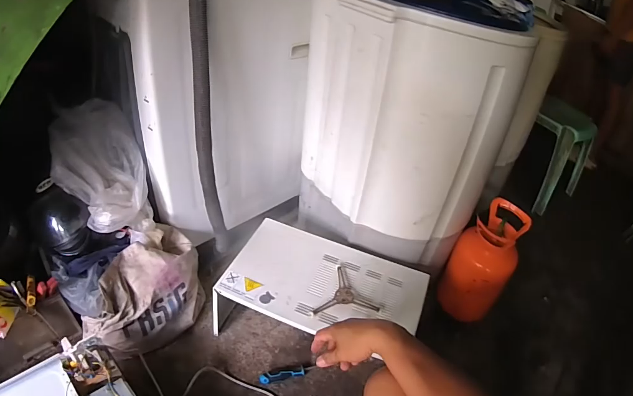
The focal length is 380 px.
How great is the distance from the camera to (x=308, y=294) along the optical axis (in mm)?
839

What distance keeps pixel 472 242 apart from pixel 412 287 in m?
0.246

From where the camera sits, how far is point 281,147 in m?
1.088

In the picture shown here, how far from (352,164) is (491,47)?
16.42 inches

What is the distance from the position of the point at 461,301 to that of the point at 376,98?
1.949 feet

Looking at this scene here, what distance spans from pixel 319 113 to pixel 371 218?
288 mm

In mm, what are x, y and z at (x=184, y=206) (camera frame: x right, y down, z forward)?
(-337, 22, 947)

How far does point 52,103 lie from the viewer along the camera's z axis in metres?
0.832

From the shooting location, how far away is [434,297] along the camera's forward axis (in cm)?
115.2

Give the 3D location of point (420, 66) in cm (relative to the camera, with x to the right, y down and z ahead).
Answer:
(19.6, -24.0, 66.2)

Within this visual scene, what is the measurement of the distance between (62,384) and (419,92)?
90.1 centimetres

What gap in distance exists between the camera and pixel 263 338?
991mm

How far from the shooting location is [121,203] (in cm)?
81.5

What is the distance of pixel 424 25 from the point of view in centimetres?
61.4

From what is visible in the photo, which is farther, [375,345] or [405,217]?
[405,217]

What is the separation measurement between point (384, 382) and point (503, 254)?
1.937ft

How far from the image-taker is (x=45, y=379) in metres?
0.553

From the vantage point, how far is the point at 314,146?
1007mm

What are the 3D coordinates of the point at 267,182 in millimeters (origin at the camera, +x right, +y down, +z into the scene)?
(-141, -45, 1092)
